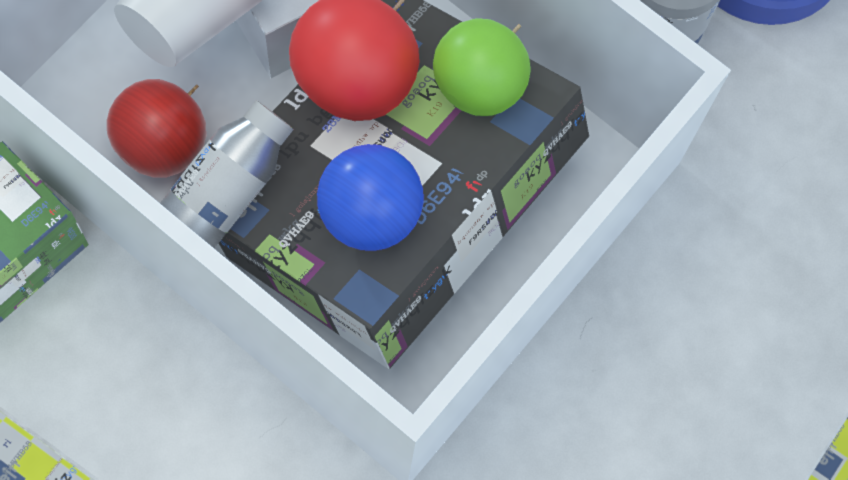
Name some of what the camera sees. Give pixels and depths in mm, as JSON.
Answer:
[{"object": "bottle", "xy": [228, 173], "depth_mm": 1037}]

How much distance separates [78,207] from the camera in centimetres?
114.5

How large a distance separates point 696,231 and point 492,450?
21.2 cm

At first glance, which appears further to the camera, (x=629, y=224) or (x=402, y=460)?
(x=629, y=224)

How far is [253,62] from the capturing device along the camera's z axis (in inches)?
46.84

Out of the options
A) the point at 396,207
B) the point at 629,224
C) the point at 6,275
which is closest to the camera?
the point at 396,207

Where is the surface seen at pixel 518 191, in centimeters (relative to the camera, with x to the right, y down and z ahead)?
(6.1, -3.1, 108.4)

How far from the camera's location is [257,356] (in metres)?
1.113

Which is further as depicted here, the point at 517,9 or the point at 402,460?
the point at 517,9

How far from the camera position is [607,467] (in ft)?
3.668

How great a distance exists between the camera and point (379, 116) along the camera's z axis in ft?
3.525

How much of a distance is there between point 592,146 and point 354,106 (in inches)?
8.27

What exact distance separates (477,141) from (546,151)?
48mm

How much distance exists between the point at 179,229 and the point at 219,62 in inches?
9.56

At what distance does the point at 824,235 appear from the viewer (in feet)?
3.844

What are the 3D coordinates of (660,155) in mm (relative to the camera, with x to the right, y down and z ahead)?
(143, -51, 1014)

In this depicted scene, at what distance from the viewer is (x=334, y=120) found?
1.103m

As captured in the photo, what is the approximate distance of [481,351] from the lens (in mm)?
963
